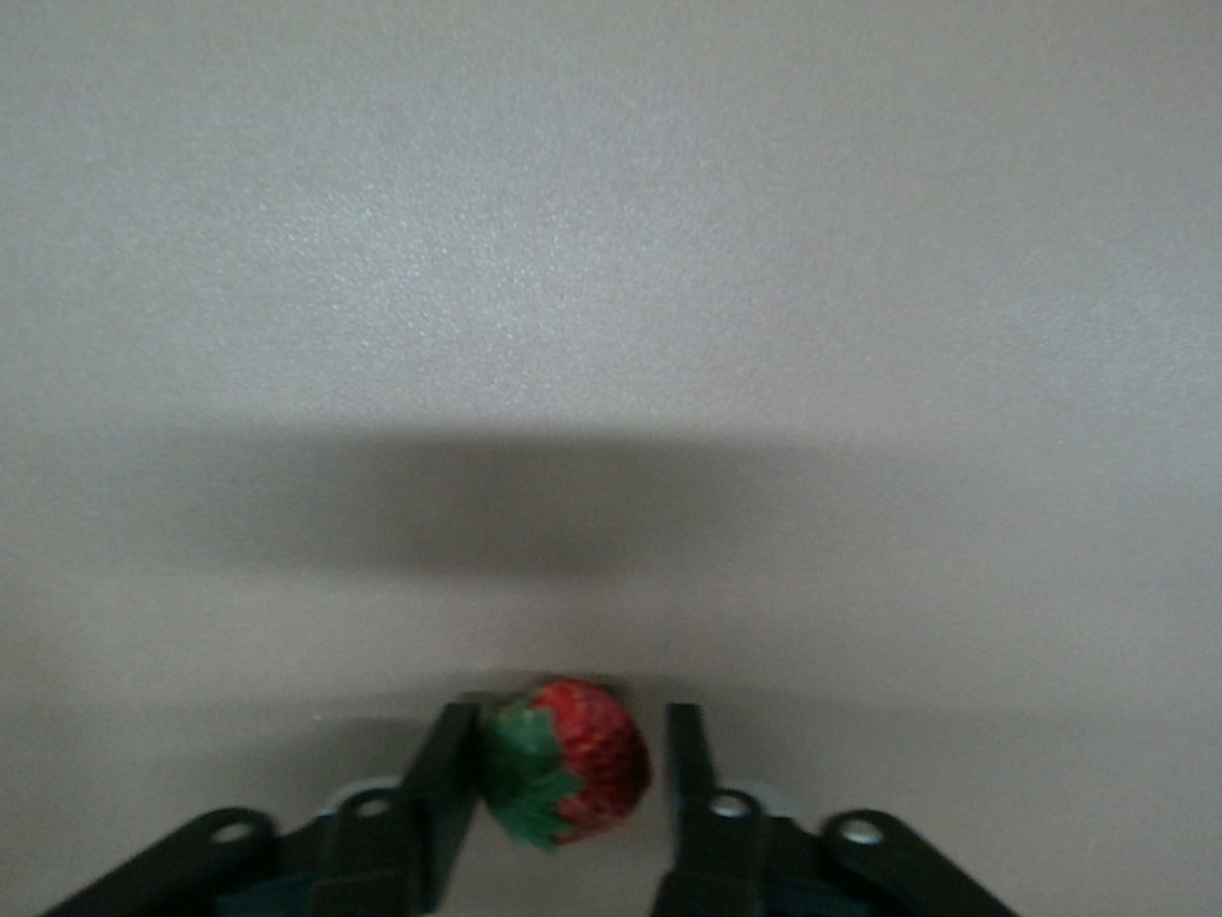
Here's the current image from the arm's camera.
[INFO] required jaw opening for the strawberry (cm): 3.1
